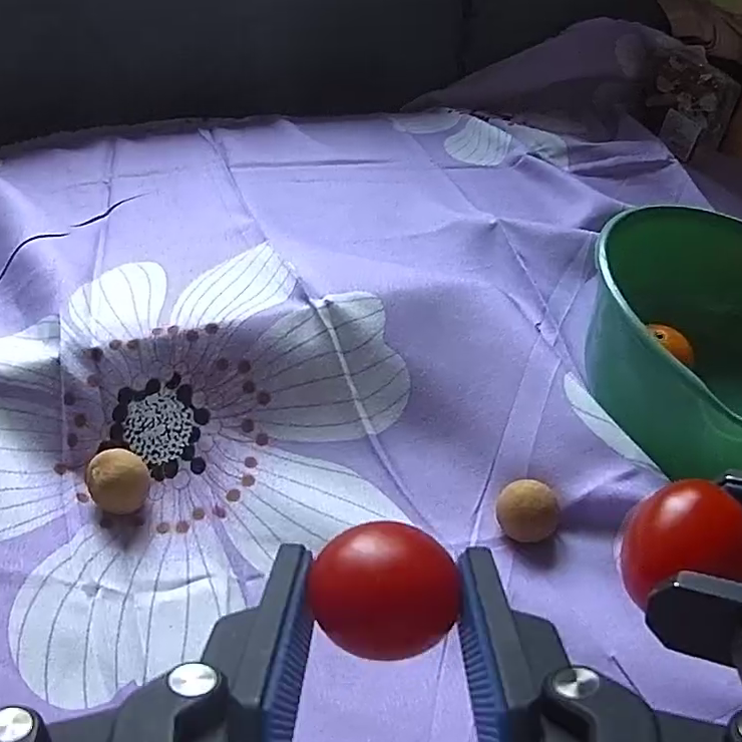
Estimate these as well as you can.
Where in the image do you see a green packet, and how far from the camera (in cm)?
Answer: not in view
